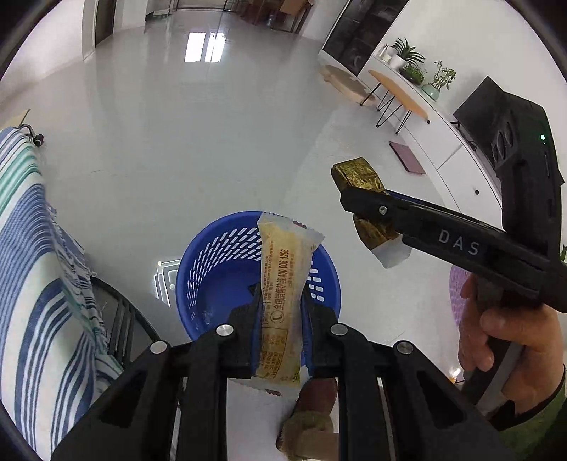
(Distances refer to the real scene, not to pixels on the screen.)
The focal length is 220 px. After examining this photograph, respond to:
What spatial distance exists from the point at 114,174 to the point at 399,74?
2006 millimetres

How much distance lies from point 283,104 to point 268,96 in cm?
9.9

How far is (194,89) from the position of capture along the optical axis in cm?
89.9

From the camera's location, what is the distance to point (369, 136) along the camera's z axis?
1.190 meters

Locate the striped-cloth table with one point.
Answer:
(28, 255)

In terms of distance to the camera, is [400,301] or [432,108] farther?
[432,108]

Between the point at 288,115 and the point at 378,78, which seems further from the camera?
the point at 378,78

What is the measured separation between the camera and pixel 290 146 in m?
0.886

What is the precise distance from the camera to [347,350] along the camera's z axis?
2.51 inches

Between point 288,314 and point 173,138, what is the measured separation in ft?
2.822

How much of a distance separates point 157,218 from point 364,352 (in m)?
0.644

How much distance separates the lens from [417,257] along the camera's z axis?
86.6 cm

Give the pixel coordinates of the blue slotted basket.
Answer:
[213,270]

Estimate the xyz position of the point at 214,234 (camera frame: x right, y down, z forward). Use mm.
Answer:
(-108, -4, 334)

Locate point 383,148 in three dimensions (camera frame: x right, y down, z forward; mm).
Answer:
(630, -561, 1180)

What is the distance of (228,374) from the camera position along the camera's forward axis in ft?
0.202

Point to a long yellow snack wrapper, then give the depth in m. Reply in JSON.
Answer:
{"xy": [282, 284], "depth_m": 0.106}

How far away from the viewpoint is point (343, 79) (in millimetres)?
1435

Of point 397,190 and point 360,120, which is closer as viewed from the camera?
point 397,190

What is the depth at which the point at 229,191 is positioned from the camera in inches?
26.94
